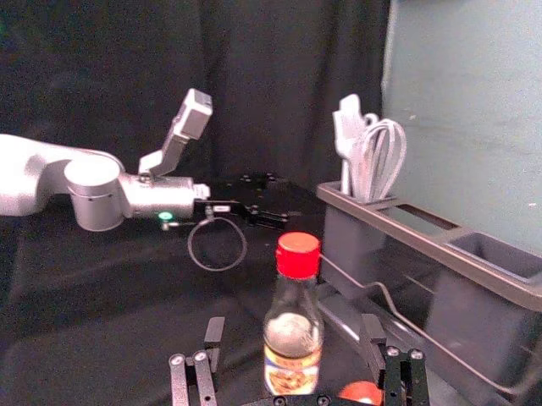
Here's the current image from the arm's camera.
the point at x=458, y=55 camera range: 761 mm.
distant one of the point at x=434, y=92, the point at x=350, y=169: The point at x=434, y=92.
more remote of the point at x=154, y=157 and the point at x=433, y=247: The point at x=154, y=157.
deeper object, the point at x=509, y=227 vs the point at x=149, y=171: The point at x=509, y=227.
